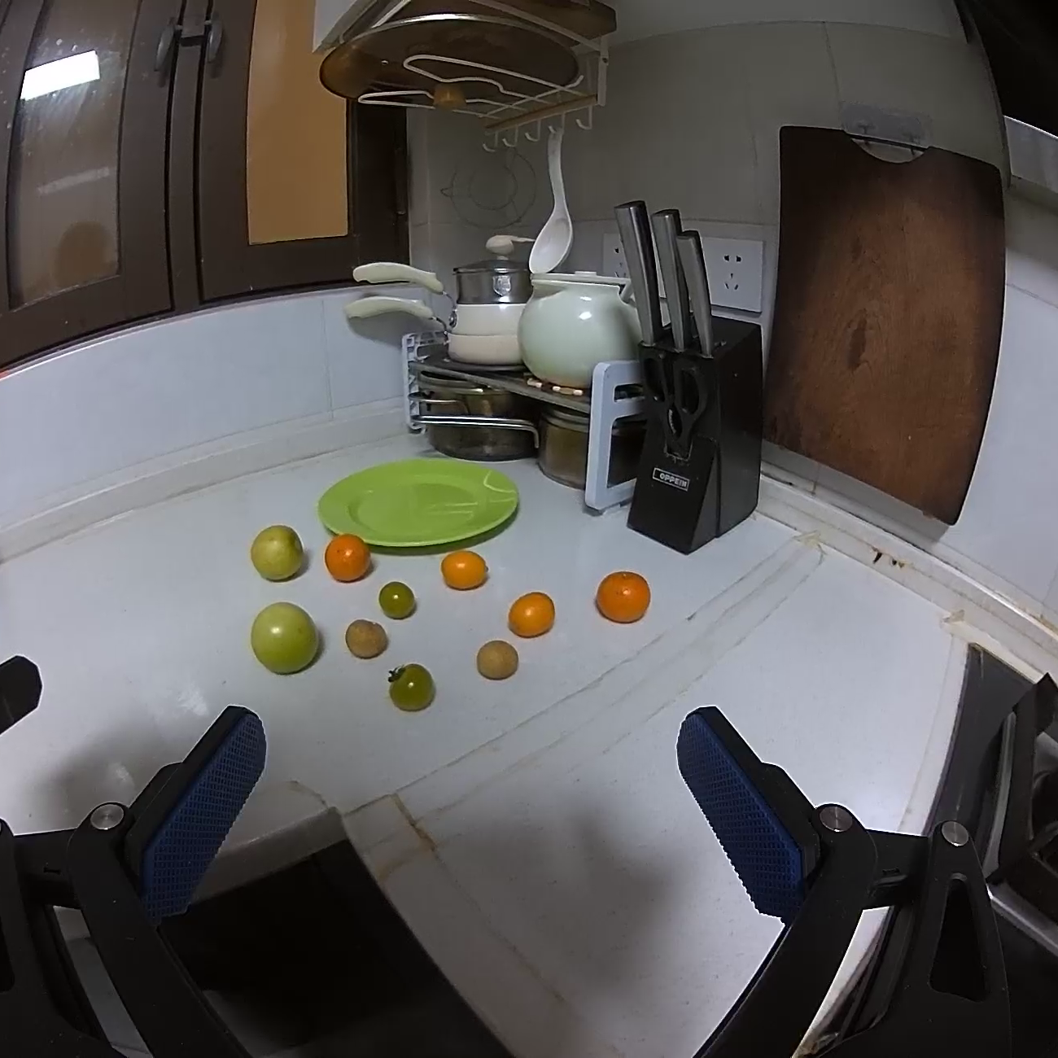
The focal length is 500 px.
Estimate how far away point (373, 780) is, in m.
0.265
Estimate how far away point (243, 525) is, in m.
0.546
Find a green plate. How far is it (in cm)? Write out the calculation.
Location: (413, 501)
Edges: (319, 503), (518, 503)
Size in pixels = 518 − 319 = 199 px
Physical size ≈ 22.0 cm
Distance from the camera = focal length × physical size ÷ size in pixels = 500 × 22.0 ÷ 199 = 55.3 cm
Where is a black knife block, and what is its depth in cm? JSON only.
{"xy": [697, 494], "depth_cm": 44.5}
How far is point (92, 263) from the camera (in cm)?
47.2
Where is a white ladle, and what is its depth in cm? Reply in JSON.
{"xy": [553, 244], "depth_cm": 55.9}
